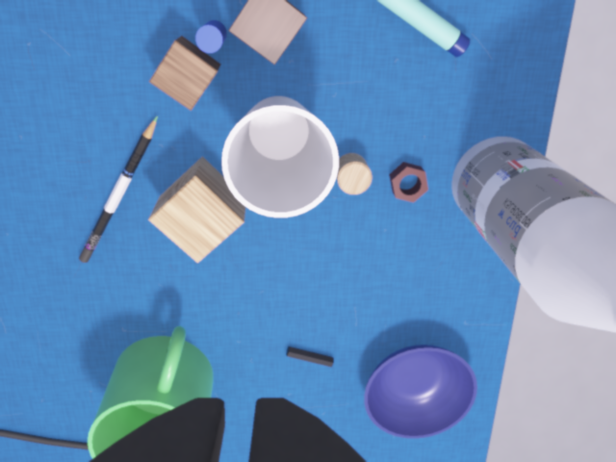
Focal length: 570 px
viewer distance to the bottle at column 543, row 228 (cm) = 31.1
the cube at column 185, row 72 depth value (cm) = 37.0
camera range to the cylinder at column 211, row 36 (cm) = 35.3
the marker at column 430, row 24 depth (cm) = 38.3
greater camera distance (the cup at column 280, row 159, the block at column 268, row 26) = cup
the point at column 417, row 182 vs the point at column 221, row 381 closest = point at column 417, row 182
